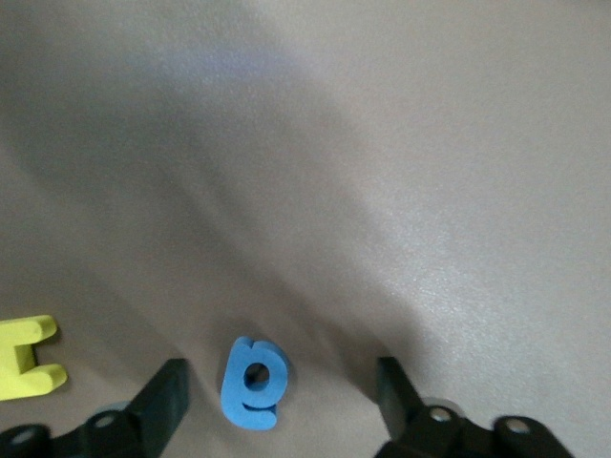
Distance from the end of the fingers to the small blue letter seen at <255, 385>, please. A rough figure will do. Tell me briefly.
2 centimeters.
